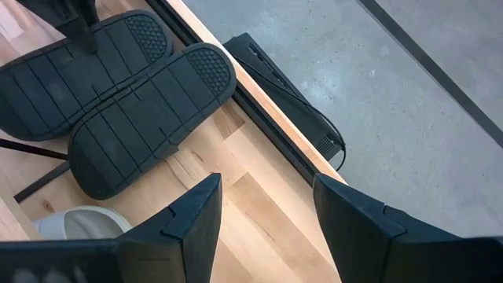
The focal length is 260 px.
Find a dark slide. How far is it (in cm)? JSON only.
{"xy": [58, 81], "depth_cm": 29.6}
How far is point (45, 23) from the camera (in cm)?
36.0
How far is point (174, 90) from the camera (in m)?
0.30
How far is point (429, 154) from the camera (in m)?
1.31
